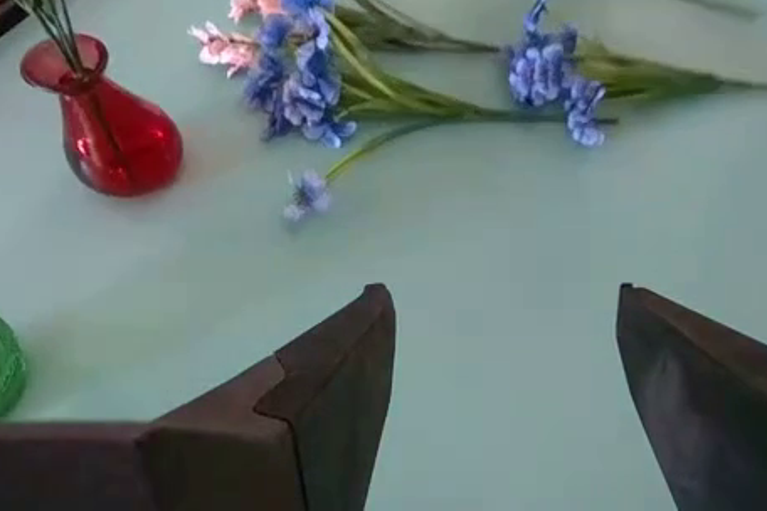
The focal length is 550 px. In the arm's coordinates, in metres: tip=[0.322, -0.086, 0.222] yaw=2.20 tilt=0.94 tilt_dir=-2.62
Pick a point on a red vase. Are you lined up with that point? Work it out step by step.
Red vase: pixel (103, 133)
Where the gripper would land if it went straight down: (424, 472)
Error right in the picture ≈ -0.205 m
Error up in the picture ≈ 0.177 m
Picture right, in the arm's axes = (cos(yaw), sin(yaw)) = (cos(2.20), sin(2.20)) = (-0.589, 0.808)
Picture up, in the arm's axes = (-sin(yaw), cos(yaw)) = (-0.808, -0.589)
Move = error right × picture right + error up × picture up = -0.205 × (-0.589, 0.808) + 0.177 × (-0.808, -0.589) = (-0.022, -0.270) m
Target = tip + move = (0.322, -0.086) + (-0.022, -0.270) = (0.300, -0.356) m
Distance to move = √((-0.022)² + (-0.270)²) = 0.271 m
Lined up (within 0.02 m)? 0.271 ≥ 0.02, so no
